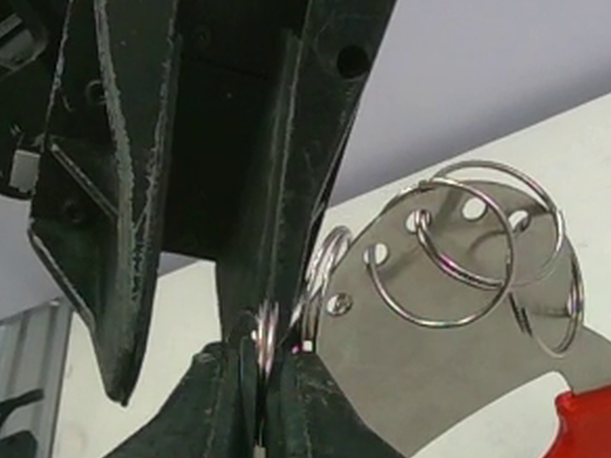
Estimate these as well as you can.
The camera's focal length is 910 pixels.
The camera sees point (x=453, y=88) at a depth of 78.3 cm.
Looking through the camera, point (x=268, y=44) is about 20.7 cm away.
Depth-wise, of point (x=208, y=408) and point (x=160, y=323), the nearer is point (x=208, y=408).
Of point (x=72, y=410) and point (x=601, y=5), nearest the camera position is point (x=72, y=410).
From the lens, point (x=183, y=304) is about 73.9 cm away.
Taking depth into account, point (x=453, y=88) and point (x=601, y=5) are 14.0 cm apart.
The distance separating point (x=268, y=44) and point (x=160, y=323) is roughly 54.6 cm.
